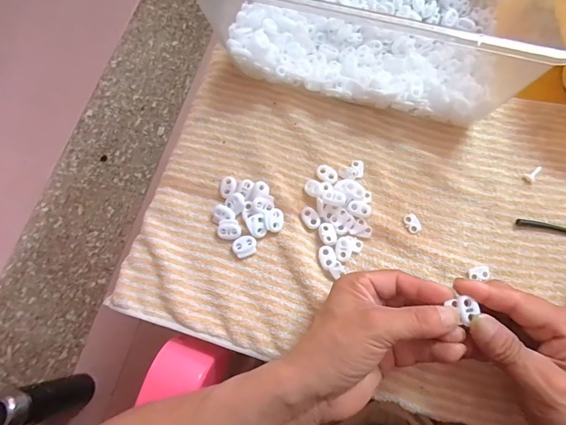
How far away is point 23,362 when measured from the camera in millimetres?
821

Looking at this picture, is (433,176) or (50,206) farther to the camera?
(50,206)

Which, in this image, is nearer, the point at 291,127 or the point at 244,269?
the point at 244,269

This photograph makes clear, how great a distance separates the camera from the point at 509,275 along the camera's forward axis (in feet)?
1.059

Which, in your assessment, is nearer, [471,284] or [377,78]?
[471,284]

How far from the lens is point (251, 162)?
1.216 ft

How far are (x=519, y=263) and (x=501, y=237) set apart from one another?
0.028 m

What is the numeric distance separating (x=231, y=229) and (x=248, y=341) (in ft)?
0.330

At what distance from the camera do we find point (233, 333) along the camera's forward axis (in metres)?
0.327

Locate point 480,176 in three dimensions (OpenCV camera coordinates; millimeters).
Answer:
(196, -35, 349)

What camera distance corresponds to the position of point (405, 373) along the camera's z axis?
1.014 feet

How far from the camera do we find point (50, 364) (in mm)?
816

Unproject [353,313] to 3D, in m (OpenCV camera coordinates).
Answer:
(0.050, 0.071, 0.255)

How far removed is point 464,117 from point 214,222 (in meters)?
0.259

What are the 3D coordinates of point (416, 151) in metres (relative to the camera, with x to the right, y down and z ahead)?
(0.137, -0.062, 0.364)

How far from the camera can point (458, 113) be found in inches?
13.08

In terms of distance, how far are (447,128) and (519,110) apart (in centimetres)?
8.2

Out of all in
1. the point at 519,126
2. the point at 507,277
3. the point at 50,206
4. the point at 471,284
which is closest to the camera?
the point at 471,284

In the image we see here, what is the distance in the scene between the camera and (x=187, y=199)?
367 mm

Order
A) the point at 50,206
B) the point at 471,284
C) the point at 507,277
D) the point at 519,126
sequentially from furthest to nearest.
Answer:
1. the point at 50,206
2. the point at 519,126
3. the point at 507,277
4. the point at 471,284

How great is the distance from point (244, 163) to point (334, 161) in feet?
0.299

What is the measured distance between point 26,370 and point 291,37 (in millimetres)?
861

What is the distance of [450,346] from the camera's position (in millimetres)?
257
